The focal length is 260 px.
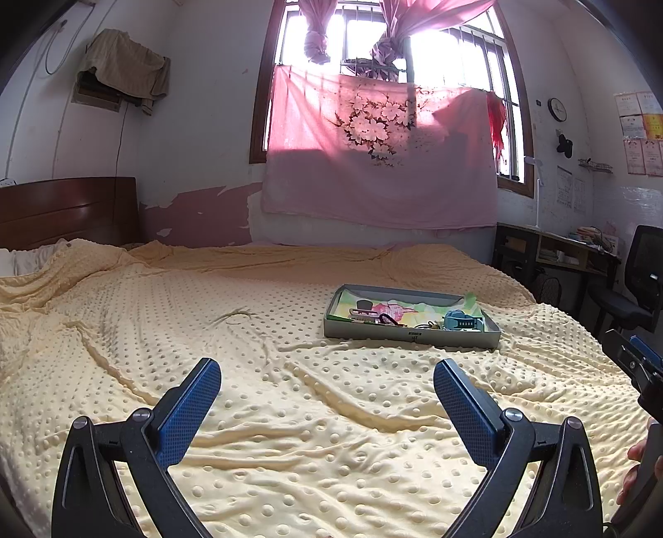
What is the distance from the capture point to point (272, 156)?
1248 mm

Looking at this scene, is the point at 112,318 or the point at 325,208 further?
the point at 325,208

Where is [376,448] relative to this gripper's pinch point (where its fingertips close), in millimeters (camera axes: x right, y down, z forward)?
(48, 122, 81)

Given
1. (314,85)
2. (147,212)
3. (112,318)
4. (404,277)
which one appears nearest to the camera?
(112,318)

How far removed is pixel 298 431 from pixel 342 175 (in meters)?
1.274

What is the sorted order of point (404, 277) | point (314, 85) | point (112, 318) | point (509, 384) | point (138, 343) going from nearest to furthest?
1. point (509, 384)
2. point (138, 343)
3. point (112, 318)
4. point (404, 277)
5. point (314, 85)

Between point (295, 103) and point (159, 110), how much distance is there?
0.986 m

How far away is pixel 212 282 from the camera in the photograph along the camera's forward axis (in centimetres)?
70.1

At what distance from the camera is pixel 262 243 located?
1388 mm

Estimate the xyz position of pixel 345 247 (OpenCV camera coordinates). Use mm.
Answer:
(96, -223, 1366)

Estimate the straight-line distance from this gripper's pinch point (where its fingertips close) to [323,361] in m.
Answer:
0.267

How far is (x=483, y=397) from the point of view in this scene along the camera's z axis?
7.5cm

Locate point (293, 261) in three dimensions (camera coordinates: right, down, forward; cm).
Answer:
(-16.7, -13.2, 122.7)

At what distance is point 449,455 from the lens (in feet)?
0.647

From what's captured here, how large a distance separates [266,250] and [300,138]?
64.8cm

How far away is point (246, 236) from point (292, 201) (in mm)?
339

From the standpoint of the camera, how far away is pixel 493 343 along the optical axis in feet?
1.317

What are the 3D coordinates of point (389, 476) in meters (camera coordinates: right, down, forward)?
(0.054, 0.166, 0.175)

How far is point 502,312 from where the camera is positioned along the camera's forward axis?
551 millimetres

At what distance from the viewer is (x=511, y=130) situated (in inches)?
44.44

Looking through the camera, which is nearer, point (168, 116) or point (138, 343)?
point (138, 343)

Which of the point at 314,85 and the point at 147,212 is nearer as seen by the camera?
the point at 314,85

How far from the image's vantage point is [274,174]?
127.6cm

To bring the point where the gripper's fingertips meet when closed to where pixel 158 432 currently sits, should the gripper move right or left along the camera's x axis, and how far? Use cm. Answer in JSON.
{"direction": "left", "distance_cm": 5.3}

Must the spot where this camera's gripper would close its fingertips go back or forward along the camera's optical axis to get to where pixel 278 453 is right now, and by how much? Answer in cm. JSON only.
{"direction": "forward", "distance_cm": 7.2}

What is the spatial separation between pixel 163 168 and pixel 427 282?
1.677 m

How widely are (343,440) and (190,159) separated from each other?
5.448 feet
